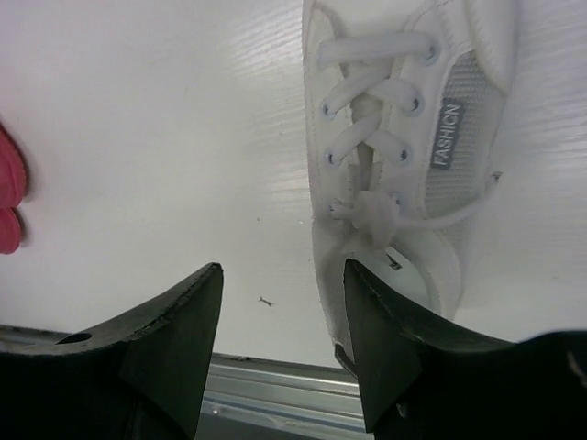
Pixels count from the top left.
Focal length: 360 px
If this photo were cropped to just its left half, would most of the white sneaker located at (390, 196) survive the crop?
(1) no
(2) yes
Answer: 1
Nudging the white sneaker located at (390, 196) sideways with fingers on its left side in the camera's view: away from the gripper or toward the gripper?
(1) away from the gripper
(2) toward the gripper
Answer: 1
